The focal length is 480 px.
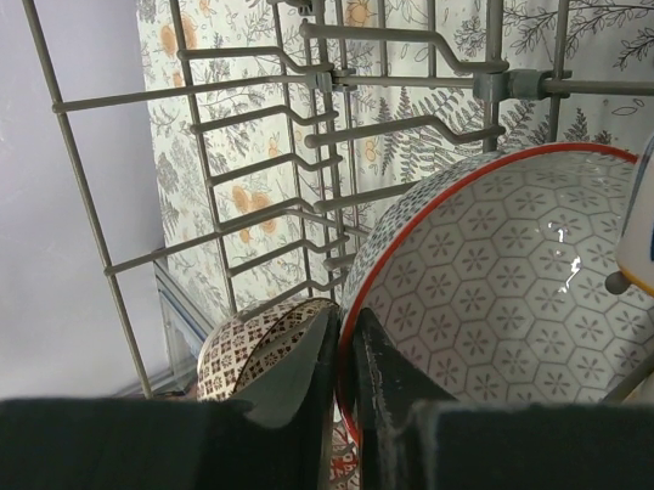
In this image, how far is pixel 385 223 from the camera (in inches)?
5.37

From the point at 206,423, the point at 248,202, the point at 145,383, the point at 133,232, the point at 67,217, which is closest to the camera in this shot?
the point at 206,423

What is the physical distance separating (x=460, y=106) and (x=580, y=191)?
0.363 ft

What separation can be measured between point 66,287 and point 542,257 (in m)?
0.691

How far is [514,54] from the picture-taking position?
0.717 ft

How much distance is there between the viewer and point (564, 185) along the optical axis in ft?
0.511

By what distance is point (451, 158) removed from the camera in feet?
0.873

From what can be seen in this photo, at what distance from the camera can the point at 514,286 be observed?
0.581 ft

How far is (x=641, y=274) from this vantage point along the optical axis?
0.084 meters

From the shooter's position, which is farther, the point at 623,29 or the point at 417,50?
the point at 417,50

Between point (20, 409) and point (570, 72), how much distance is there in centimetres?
20.9

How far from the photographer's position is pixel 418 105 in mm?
271

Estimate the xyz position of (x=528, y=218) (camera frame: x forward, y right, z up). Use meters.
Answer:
(0.166, 0.071, 0.010)

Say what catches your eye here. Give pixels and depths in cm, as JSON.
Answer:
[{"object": "brown-patterned bowl", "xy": [260, 345], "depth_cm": 25.6}]

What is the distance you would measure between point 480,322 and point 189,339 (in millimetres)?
651

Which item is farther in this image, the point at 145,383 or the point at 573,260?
the point at 145,383

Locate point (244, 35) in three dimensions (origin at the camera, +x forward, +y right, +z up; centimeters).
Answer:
(37.9, -6.5, 16.5)

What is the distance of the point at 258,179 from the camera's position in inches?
17.09
